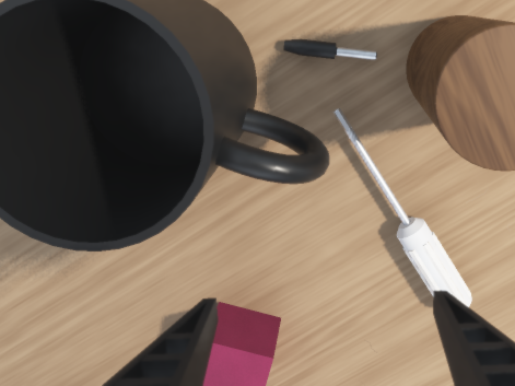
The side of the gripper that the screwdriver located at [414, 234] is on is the right.
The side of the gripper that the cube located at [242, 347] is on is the left.
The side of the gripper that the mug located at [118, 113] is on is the left.
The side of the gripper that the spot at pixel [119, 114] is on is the left.
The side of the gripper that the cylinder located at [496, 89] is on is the right.
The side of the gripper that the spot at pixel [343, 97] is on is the right.
